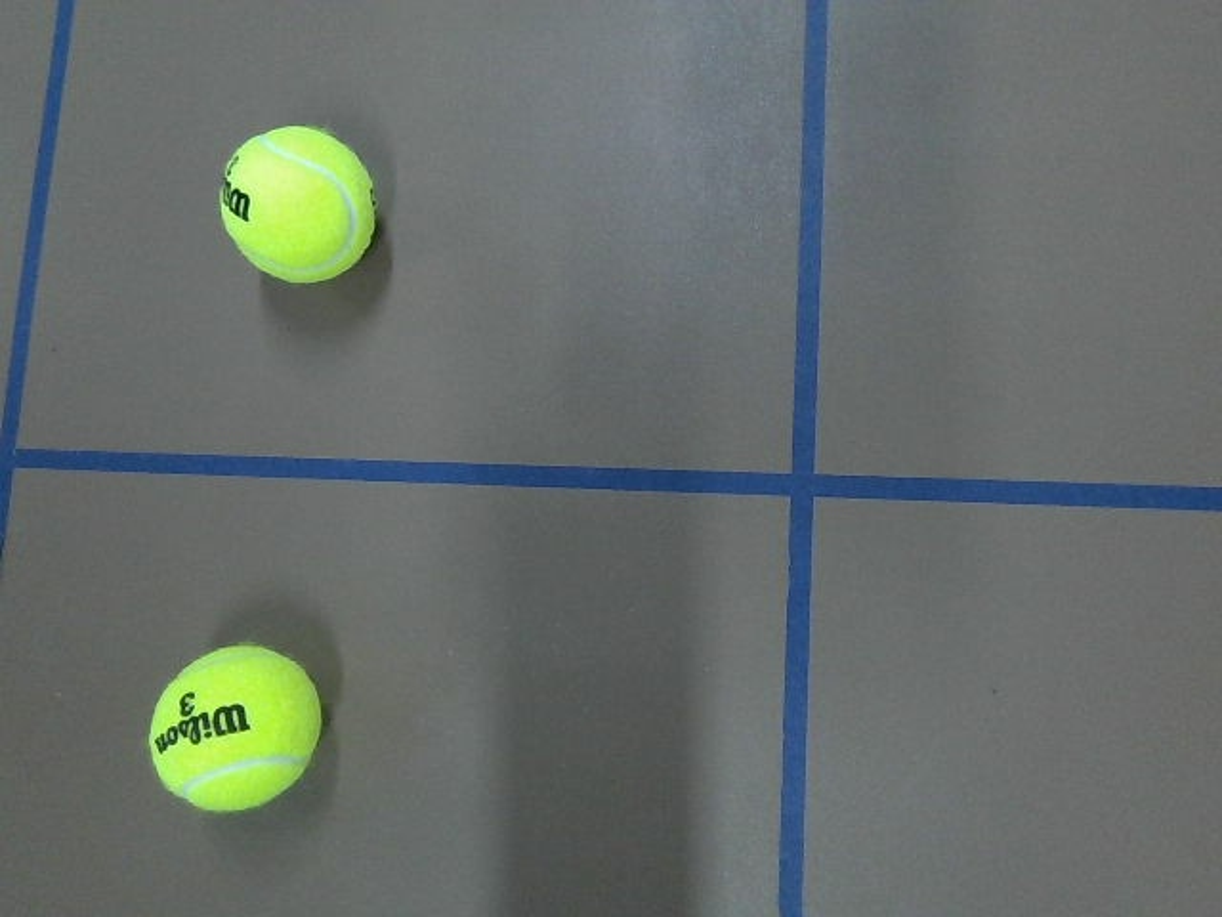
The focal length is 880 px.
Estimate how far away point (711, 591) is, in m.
0.395
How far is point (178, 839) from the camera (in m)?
0.419
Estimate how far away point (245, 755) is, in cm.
35.6
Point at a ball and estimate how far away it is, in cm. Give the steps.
Position in the image: (298, 209)
Endpoints: (220, 204), (375, 204)
Apparent size = 375 - 220 = 155 px
Real size ≈ 6.6 cm
Depth = focal length · real size / apparent size = 880 · 6.6 / 155 = 37.5 cm
